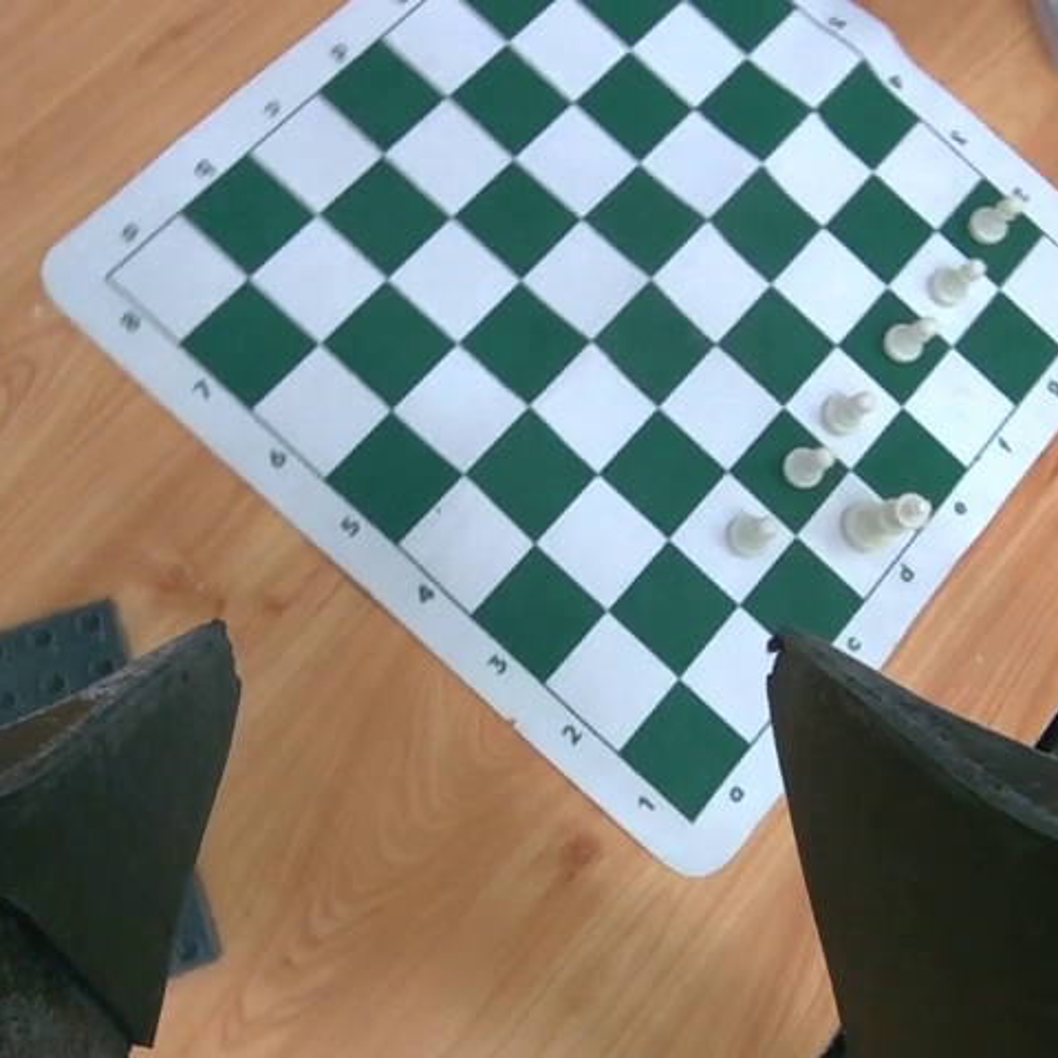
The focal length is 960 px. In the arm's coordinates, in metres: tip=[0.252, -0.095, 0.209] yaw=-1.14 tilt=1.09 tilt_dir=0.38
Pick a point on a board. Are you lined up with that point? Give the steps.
Board: pixel (503, 276)
Going straight down, the gripper lands at: (445, 695)
Offset right in the image ≈ 0.019 m
Offset up in the image ≈ 0.163 m
Image right, in the arm's axes = (cos(yaw), sin(yaw)) = (cos(-1.14), sin(-1.14)) = (0.418, -0.909)
Image up, in the arm's axes = (-sin(yaw), cos(yaw)) = (0.909, 0.418)
Move = offset right · image right + offset up · image up = 0.019 · (0.418, -0.909) + 0.163 · (0.909, 0.418) = (0.156, 0.051) m
New position = tip + move = (0.252, -0.095) + (0.156, 0.051) = (0.408, -0.044) m
Length of the move = √(0.156² + 0.051²) = 0.164 m
Lined up (within 0.02 m)? 0.164 ≥ 0.02, so no
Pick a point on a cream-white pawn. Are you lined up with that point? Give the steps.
Cream-white pawn: pixel (880, 519)
Going straight down, the gripper lands at: (445, 695)
Offset right in the image ≈ 0.159 m
Offset up in the image ≈ 0.067 m
Image right, in the arm's axes = (cos(yaw), sin(yaw)) = (cos(-1.14), sin(-1.14)) = (0.418, -0.909)
Image up, in the arm's axes = (-sin(yaw), cos(yaw)) = (0.909, 0.418)
Move = offset right · image right + offset up · image up = 0.159 · (0.418, -0.909) + 0.067 · (0.909, 0.418) = (0.127, -0.117) m
New position = tip + move = (0.252, -0.095) + (0.127, -0.117) = (0.379, -0.212) m
Length of the move = √(0.127² + (-0.117)²) = 0.173 m
Lined up (within 0.02 m)? 0.173 ≥ 0.02, so no
